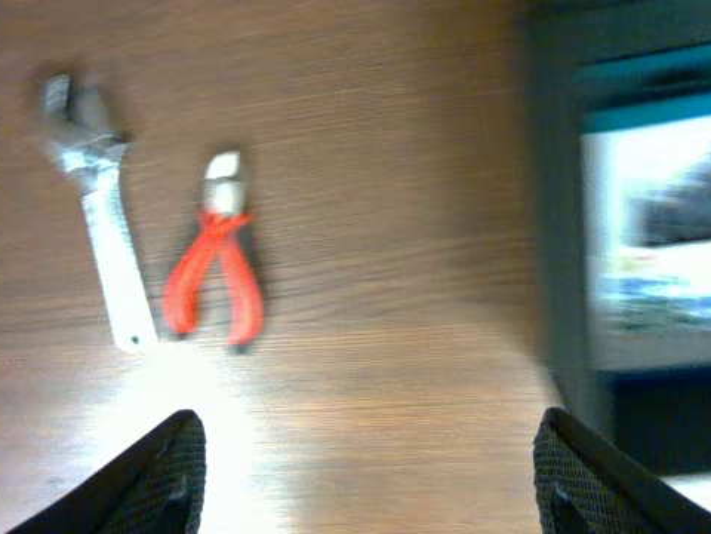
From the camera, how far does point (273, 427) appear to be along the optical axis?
1.001 ft

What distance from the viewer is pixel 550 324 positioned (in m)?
0.25

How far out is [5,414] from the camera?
330 millimetres

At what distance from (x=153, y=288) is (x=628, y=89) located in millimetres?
259

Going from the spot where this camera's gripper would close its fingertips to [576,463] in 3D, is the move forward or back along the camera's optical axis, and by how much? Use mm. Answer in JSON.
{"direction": "back", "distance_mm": 20}

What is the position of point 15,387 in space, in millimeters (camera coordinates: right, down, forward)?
(-218, 78, 319)

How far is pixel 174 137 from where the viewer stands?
0.24m

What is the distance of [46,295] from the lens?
0.29m

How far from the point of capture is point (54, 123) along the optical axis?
24.7cm

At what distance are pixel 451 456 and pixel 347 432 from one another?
0.07 metres

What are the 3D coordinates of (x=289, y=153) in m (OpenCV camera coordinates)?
(-0.032, -0.055, 0.236)

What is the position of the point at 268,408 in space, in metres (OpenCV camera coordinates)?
(-0.053, 0.087, 0.299)

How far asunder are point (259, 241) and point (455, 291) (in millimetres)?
106

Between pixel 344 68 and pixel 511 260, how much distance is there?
0.12 meters

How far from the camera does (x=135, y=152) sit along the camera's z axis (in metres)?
0.25

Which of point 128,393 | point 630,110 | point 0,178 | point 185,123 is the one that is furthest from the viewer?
point 128,393

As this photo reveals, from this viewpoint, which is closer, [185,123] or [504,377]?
[185,123]

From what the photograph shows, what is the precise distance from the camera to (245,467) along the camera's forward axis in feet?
1.05

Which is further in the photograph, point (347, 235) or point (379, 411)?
point (379, 411)

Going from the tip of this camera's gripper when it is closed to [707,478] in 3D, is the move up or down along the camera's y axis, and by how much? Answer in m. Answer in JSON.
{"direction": "down", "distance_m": 0.047}

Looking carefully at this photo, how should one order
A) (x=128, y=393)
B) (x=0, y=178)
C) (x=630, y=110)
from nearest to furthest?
(x=630, y=110), (x=0, y=178), (x=128, y=393)

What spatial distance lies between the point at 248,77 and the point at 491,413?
223mm

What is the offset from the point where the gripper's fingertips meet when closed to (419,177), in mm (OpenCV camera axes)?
(27, -77, 136)

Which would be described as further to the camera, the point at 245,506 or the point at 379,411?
the point at 245,506

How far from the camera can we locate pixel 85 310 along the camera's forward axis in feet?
0.95

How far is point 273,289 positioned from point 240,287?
1.8 centimetres

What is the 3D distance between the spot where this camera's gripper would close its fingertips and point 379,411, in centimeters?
20.1
